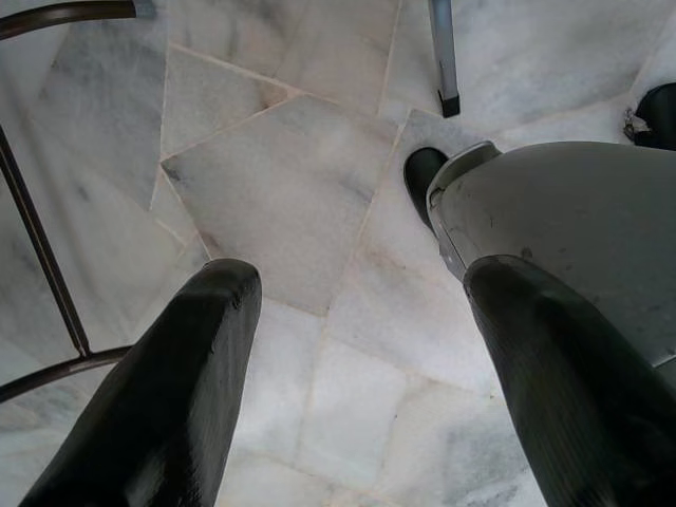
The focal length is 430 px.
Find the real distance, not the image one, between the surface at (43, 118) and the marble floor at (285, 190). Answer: About 0.383 m.
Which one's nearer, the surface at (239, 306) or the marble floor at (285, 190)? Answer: Going with the surface at (239, 306).
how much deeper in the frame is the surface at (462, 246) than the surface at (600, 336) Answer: Estimated 0.108 m.
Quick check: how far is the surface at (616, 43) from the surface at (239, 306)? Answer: Just about 0.625 m.
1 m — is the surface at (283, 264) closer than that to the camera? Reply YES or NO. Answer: YES.
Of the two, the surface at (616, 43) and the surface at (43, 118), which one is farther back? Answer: Looks like the surface at (43, 118).
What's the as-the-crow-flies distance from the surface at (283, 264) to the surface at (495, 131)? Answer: Around 0.350 m.
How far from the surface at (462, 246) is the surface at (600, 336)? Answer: 0.109 m or so.
